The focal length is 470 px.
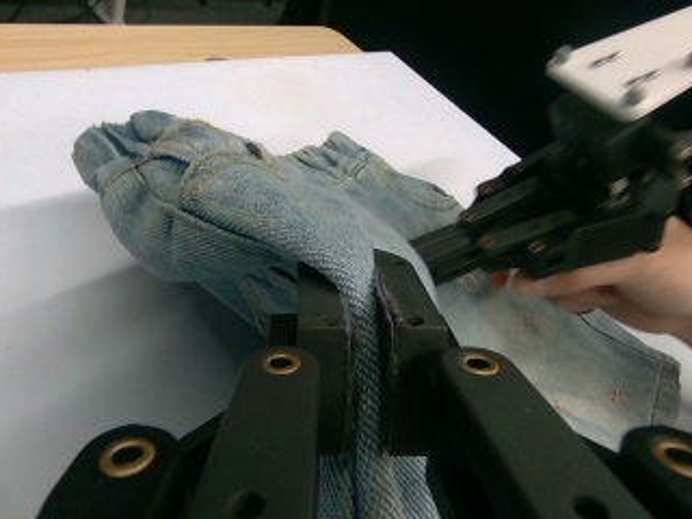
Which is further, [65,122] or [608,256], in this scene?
[65,122]

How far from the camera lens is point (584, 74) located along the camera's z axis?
22.4cm

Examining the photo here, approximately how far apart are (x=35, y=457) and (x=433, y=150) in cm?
41.7

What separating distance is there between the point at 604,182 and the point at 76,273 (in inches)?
10.30

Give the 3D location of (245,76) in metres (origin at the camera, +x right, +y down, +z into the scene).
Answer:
(-0.092, -0.166, 0.420)

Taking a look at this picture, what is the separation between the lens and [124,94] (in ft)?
1.087

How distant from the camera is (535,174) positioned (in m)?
0.266

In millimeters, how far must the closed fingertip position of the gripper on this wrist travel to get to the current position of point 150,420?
133

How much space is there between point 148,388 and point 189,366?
0.072 ft

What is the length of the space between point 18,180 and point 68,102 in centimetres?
8.4

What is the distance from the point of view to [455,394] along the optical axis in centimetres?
6.9

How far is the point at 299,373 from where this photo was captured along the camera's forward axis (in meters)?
0.070

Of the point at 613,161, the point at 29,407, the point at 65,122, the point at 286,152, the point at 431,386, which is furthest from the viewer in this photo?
the point at 286,152

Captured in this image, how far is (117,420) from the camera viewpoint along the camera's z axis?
190 millimetres

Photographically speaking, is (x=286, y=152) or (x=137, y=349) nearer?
(x=137, y=349)

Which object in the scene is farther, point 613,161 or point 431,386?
point 613,161

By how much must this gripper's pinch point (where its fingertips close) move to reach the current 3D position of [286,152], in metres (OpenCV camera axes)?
(-0.048, -0.093, 0.257)

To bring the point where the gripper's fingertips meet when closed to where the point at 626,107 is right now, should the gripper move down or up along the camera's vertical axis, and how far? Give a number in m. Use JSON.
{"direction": "up", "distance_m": 0.073}

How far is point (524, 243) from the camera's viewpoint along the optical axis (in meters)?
0.237

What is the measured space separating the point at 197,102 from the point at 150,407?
0.826ft

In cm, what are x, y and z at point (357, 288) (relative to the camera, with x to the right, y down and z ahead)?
(0.2, 0.6, 9.6)

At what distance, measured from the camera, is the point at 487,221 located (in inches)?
10.06

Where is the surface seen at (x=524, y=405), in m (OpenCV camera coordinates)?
(0.024, 0.020, 0.065)

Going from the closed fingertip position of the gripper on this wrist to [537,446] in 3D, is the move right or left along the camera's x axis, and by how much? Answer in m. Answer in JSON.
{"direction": "right", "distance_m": 0.022}

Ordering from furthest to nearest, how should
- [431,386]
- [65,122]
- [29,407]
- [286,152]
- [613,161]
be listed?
[286,152], [65,122], [613,161], [29,407], [431,386]

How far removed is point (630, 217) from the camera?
0.228 m

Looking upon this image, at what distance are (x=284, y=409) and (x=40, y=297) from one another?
7.86 inches
